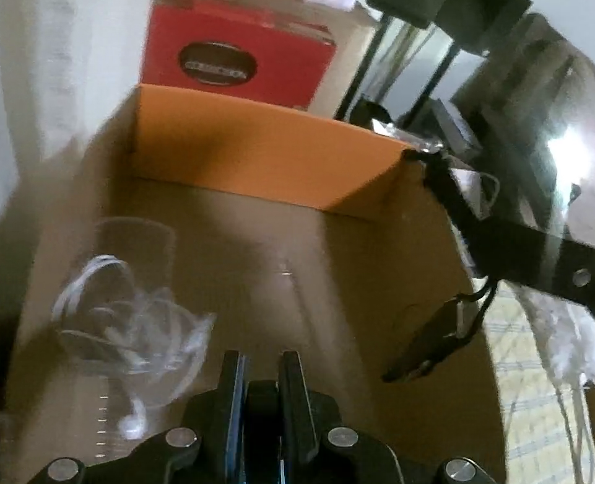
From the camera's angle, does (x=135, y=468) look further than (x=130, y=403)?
No

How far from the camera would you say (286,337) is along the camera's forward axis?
27.0 cm

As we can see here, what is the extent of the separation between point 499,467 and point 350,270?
201mm

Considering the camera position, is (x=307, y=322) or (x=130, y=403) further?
(x=307, y=322)

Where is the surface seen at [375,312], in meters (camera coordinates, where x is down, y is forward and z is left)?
(0.058, 0.309, -0.065)

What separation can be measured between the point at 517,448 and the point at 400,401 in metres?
0.182

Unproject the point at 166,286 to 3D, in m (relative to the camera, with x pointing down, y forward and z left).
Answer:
(0.030, 0.253, 0.091)

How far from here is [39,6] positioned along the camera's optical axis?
0.538 feet

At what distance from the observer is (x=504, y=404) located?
0.332m

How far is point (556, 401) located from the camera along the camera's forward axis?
0.353 metres

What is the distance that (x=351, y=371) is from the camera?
0.888 feet

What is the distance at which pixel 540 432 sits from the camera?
322mm

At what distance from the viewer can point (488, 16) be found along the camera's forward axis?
1.853ft

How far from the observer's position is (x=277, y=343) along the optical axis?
26.4cm

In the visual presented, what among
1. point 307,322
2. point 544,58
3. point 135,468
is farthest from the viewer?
point 544,58

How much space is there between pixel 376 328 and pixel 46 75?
316 mm

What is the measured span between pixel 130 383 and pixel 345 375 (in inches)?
5.94
